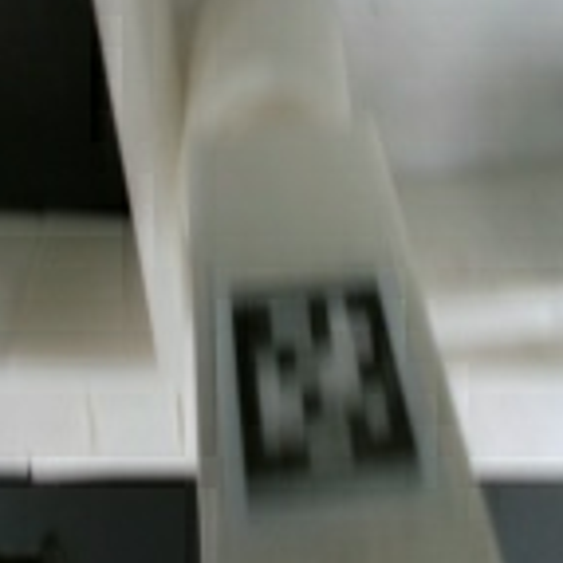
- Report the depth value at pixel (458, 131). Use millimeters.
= 144
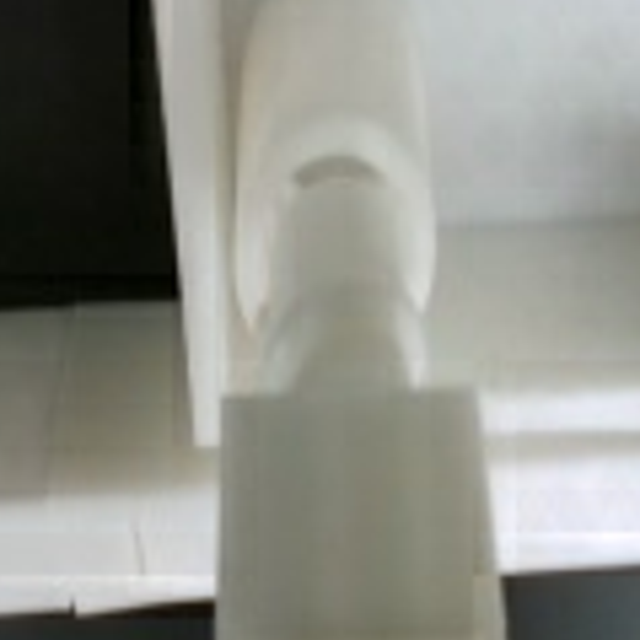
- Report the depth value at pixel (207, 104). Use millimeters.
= 136
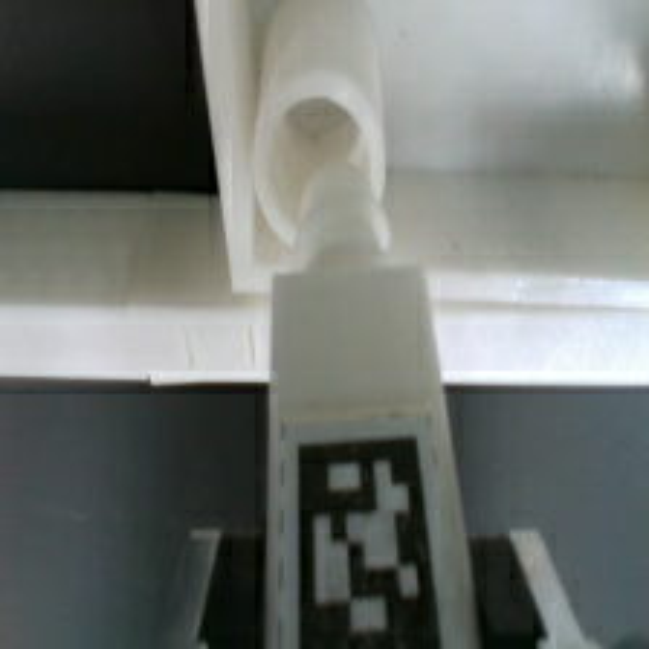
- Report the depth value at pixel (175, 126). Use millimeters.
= 145
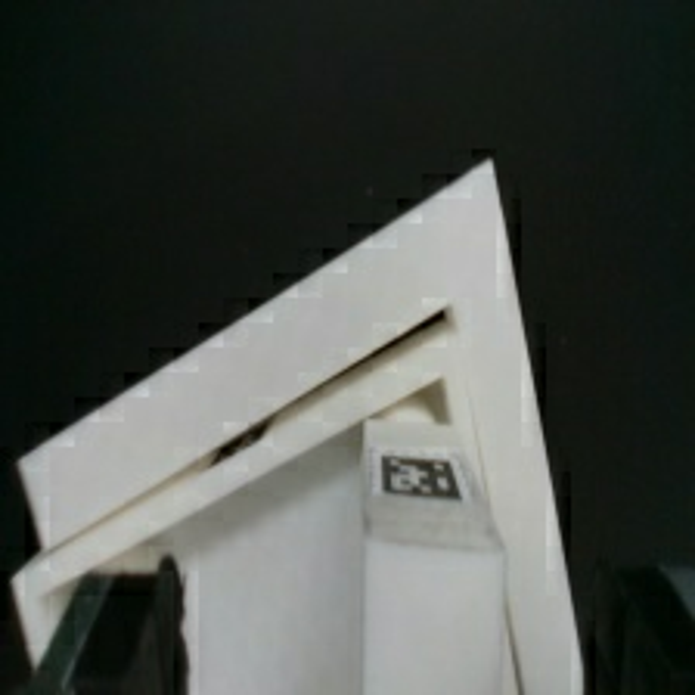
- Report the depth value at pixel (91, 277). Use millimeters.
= 194
